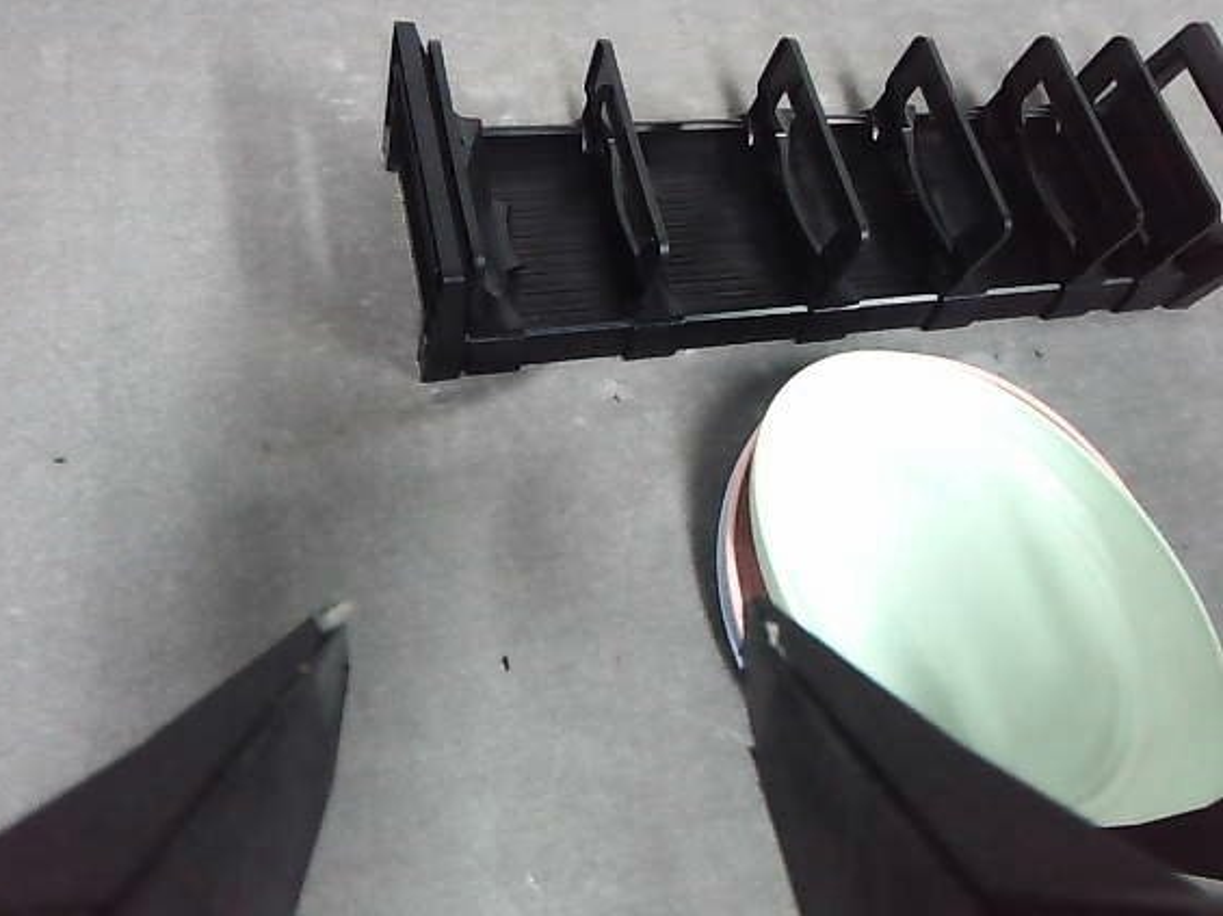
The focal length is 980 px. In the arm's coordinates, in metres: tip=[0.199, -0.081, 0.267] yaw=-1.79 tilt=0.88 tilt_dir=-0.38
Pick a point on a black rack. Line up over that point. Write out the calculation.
Black rack: pixel (810, 221)
Spot straight below the gripper: (416, 836)
Offset right in the image ≈ 0.155 m
Offset up in the image ≈ 0.246 m
Image right, in the arm's axes = (cos(yaw), sin(yaw)) = (cos(-1.79), sin(-1.79)) = (-0.217, -0.976)
Image up, in the arm's axes = (-sin(yaw), cos(yaw)) = (0.976, -0.217)
Move = offset right × image right + offset up × image up = 0.155 × (-0.217, -0.976) + 0.246 × (0.976, -0.217) = (0.206, -0.205) m
Goal = tip + move = (0.199, -0.081) + (0.206, -0.205) = (0.405, -0.286) m
Length of the move = √(0.206² + (-0.205)²) = 0.291 m
Lined up to begin with (within 0.02 m)? 0.291 ≥ 0.02, so no
